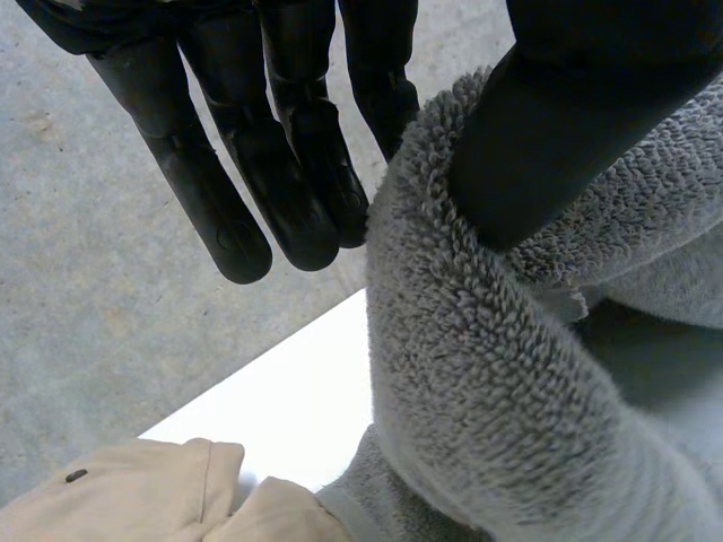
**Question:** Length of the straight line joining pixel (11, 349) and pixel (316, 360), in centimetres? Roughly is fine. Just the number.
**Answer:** 39

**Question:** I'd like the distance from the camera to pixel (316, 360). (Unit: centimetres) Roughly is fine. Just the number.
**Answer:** 57

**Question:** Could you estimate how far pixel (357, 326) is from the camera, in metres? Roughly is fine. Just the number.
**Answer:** 0.60

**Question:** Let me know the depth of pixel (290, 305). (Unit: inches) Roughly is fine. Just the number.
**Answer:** 27

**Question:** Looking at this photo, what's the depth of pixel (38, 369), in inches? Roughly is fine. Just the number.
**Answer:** 22

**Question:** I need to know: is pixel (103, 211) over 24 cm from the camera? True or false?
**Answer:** true

